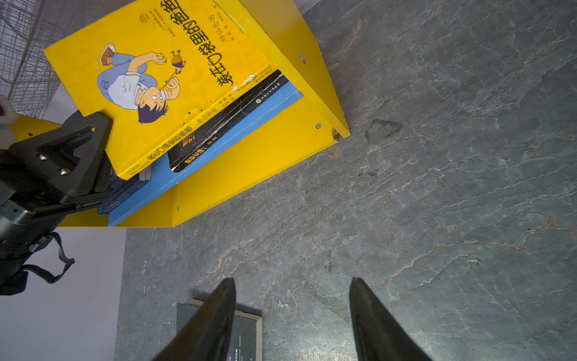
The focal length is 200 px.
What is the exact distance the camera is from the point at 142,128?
0.714ft

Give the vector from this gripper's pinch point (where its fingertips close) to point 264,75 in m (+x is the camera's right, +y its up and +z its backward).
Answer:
(-0.028, 0.149, -0.123)

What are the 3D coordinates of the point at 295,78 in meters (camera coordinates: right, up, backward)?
(0.004, 0.085, -0.193)

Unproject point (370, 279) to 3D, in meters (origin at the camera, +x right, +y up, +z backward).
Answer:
(0.105, -0.130, -0.267)

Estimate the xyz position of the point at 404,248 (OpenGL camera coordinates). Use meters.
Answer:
(0.142, -0.086, -0.253)

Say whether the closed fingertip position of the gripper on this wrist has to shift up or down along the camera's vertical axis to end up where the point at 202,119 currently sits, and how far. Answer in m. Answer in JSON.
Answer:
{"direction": "up", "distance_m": 0.106}

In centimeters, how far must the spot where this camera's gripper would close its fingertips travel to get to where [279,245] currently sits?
26.9

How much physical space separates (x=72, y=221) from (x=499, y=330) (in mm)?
650

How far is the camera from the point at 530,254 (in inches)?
7.73

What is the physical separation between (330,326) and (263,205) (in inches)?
8.28

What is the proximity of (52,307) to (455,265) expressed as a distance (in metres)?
0.943

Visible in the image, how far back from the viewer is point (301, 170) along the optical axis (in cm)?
35.8

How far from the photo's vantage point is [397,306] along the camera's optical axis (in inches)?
9.68

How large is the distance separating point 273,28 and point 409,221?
25.2 cm

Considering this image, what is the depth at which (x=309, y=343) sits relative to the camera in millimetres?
296

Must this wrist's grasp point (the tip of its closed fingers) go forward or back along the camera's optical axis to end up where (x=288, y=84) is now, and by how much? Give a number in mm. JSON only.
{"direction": "forward", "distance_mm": 119}

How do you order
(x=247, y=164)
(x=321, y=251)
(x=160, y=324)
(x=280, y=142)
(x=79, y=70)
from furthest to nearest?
(x=160, y=324) > (x=247, y=164) > (x=280, y=142) > (x=321, y=251) > (x=79, y=70)

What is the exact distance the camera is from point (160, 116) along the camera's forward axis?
217mm

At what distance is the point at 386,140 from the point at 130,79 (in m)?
0.321

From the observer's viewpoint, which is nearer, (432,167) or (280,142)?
(432,167)

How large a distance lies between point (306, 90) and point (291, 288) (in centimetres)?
28.0

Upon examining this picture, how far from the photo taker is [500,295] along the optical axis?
0.202 meters

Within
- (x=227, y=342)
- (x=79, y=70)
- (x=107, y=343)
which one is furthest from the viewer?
(x=107, y=343)

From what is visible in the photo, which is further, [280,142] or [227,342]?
[280,142]

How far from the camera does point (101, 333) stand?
61.8cm

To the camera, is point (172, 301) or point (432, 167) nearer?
point (432, 167)

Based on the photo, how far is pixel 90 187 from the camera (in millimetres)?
215
